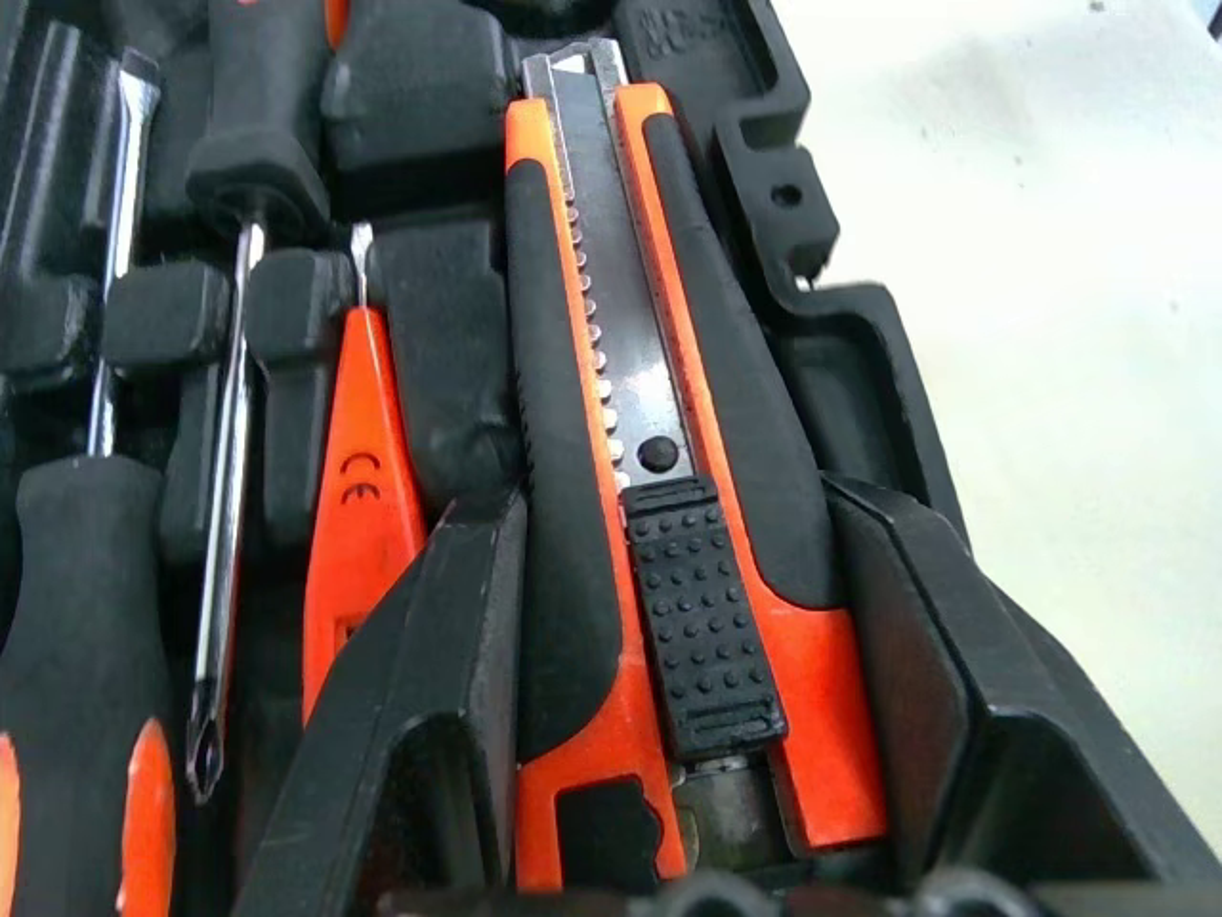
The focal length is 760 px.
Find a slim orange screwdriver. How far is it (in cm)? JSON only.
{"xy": [371, 530], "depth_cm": 9.7}
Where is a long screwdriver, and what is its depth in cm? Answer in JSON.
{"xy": [86, 778], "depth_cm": 8.7}
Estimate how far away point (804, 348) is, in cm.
10.5
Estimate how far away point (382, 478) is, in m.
0.10
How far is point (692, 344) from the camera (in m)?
0.11
